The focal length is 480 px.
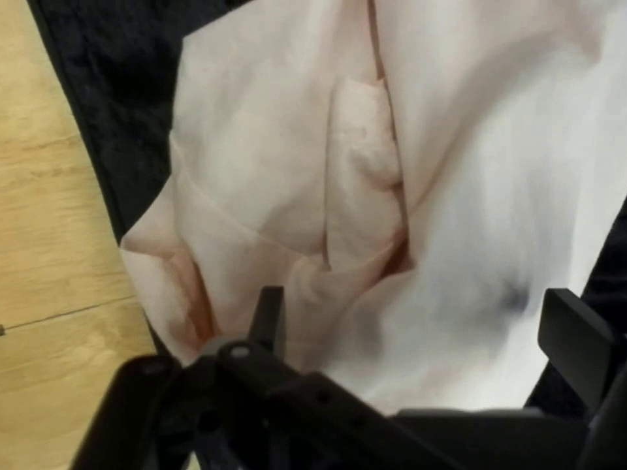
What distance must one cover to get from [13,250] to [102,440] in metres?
0.15

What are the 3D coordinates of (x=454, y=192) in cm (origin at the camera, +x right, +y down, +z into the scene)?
(4.4, -1.3, 15.0)

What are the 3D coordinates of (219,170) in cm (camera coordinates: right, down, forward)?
(-3.3, -2.2, 16.7)

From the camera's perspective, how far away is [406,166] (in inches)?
6.29

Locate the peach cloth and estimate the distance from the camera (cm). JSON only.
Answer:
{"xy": [270, 149], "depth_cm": 16.6}

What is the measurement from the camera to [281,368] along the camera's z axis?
10.7 centimetres

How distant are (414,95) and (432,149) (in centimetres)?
1.9

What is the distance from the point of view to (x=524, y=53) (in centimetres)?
15.5

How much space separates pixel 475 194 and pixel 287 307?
74 mm

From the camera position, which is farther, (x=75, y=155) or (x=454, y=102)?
(x=75, y=155)

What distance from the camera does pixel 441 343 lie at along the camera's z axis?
0.533 ft

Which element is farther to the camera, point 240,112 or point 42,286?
point 42,286

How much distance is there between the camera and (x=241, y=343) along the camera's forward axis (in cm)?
11.7

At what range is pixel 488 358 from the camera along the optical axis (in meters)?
0.17

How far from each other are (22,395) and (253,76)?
18.0cm

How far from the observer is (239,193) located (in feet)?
0.55

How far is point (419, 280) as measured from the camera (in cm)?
15.4

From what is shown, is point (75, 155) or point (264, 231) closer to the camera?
point (264, 231)
